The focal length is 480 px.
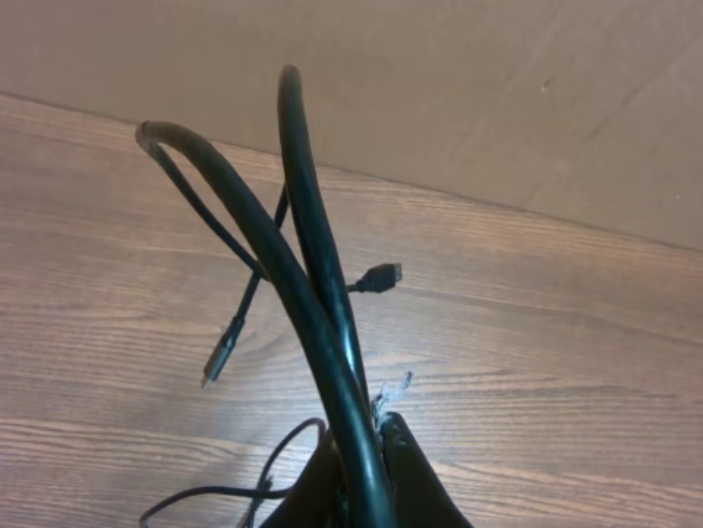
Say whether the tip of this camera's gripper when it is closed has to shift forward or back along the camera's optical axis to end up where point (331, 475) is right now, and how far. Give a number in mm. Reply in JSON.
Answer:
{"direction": "back", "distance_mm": 29}

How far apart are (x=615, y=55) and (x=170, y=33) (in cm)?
46.6

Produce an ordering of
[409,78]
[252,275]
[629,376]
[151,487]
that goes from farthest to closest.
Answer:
[629,376]
[252,275]
[409,78]
[151,487]

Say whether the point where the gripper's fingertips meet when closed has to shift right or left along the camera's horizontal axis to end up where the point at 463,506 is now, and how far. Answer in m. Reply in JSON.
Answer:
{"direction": "right", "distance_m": 0.125}

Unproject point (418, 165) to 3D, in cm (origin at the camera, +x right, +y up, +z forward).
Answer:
(9.4, 13.9, 66.5)

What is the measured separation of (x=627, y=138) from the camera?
1.883 ft

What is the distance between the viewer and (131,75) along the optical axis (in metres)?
0.57

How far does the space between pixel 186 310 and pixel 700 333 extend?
75.9 cm

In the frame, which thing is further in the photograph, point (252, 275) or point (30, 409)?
point (252, 275)

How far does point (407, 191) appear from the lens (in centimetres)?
70.0

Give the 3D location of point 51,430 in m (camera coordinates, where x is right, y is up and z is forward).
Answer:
(-0.296, -0.165, 0.483)

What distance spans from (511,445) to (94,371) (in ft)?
1.59

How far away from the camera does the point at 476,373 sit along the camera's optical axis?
606 mm

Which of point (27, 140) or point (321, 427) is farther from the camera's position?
point (27, 140)

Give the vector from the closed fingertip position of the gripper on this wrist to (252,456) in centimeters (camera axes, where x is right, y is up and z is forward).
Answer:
(-10.9, -17.2, 41.7)

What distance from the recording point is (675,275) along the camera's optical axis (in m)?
0.75

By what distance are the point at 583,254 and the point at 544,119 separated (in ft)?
0.87

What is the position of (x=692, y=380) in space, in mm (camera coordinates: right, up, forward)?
(507, -174, 675)

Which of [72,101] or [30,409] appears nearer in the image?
[30,409]

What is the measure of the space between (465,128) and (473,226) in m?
0.16

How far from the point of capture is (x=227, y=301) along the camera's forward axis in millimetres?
575

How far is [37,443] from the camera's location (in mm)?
477

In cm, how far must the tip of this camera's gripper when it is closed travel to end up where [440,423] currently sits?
51.2

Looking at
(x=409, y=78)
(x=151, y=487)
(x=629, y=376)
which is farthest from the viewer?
(x=629, y=376)

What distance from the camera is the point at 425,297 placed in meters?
0.64

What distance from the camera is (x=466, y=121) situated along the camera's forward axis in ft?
1.90

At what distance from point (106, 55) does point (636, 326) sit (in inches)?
31.20
